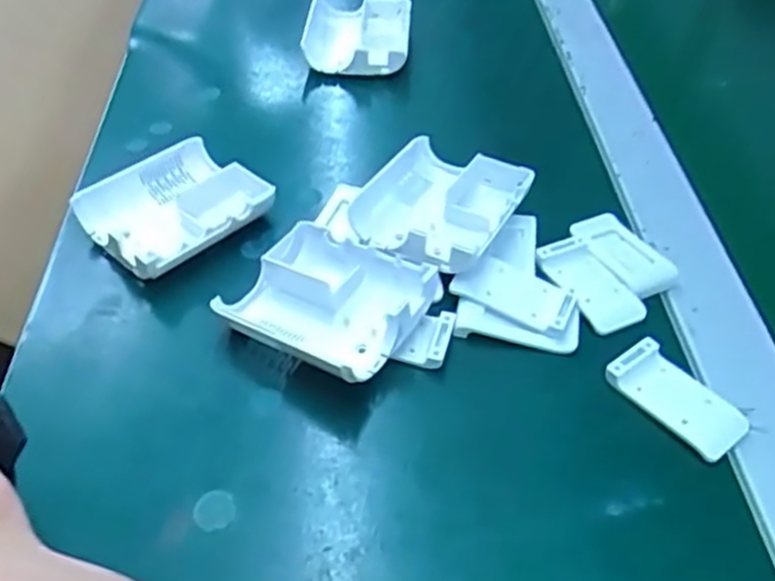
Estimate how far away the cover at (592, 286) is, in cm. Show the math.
Edges: (547, 245), (629, 326)
Real span ≈ 5.5 cm
Apparent span = √((629 - 547)² + (326 - 245)²) = 115 px
Focal length ≈ 750 px
Depth = focal length × real span / apparent span = 750 × 5.5 / 115 = 35.9 cm
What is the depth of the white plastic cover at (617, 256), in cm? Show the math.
Edges: (588, 218), (666, 290)
Real span ≈ 5.3 cm
Apparent span = √((666 - 588)² + (290 - 218)²) = 106 px
Depth = focal length × real span / apparent span = 750 × 5.3 / 106 = 37.5 cm
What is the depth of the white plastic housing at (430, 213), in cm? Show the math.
Edges: (348, 220), (534, 173)
Real span ≈ 9.7 cm
Apparent span = √((534 - 348)² + (220 - 173)²) = 192 px
Depth = focal length × real span / apparent span = 750 × 9.7 / 192 = 37.9 cm
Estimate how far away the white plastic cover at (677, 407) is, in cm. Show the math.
Edges: (622, 354), (733, 447)
Real span ≈ 6.1 cm
Apparent span = √((733 - 622)² + (447 - 354)²) = 145 px
Depth = focal length × real span / apparent span = 750 × 6.1 / 145 = 31.6 cm
